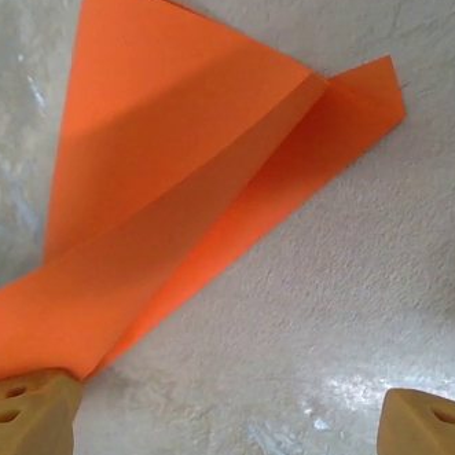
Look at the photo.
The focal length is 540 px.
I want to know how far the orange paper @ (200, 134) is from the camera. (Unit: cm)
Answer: About 12.8 centimetres.
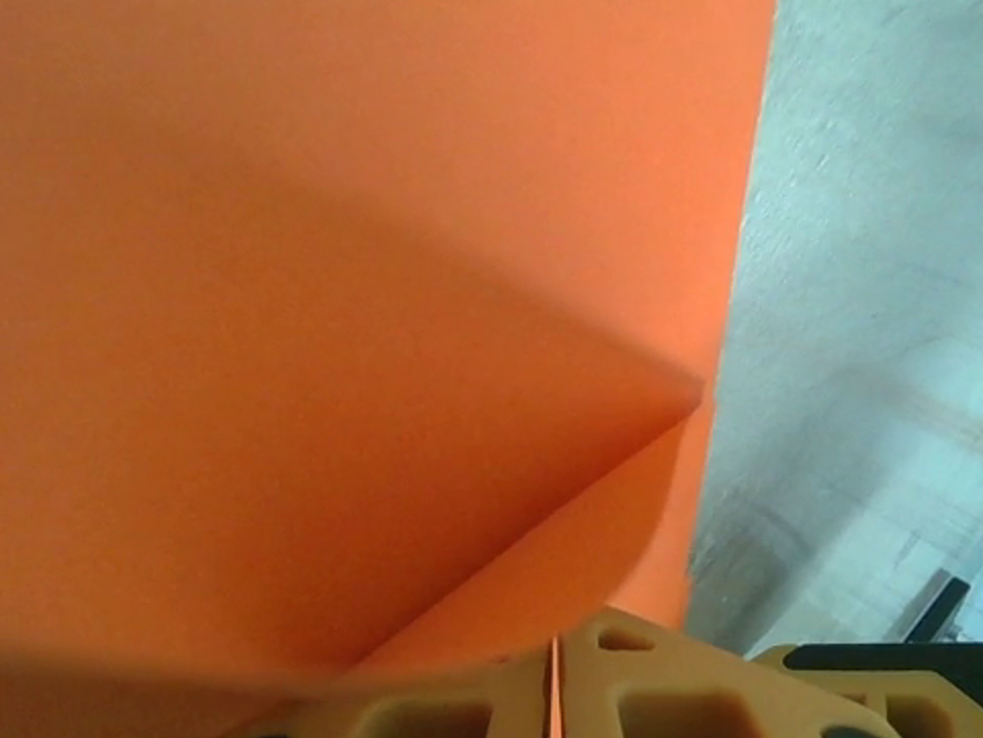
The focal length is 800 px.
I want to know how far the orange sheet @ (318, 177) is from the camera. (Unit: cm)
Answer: About 4.9 centimetres.
